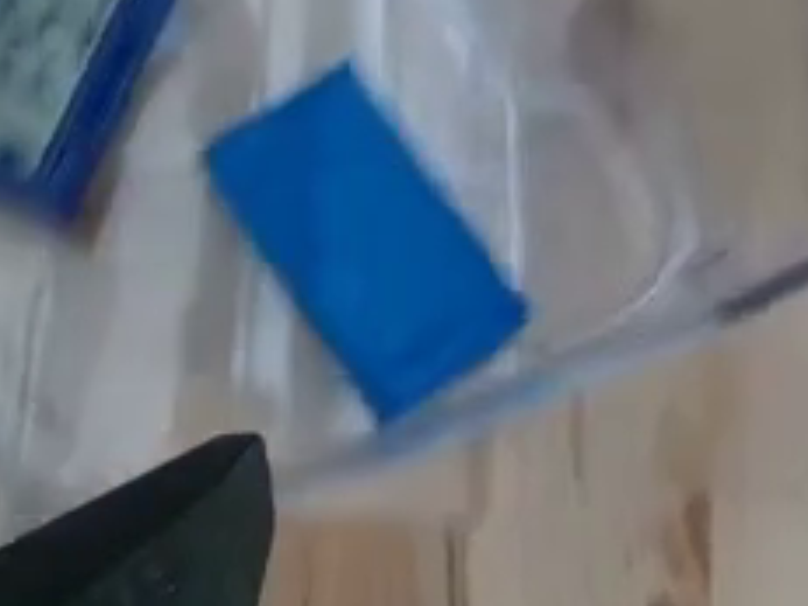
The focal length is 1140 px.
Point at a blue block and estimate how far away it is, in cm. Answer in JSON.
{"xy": [372, 246], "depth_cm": 21.0}
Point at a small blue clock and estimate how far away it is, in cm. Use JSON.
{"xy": [5, 120], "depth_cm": 20.9}
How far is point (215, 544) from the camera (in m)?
0.091
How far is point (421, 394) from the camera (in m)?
0.205
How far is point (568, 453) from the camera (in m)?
0.227
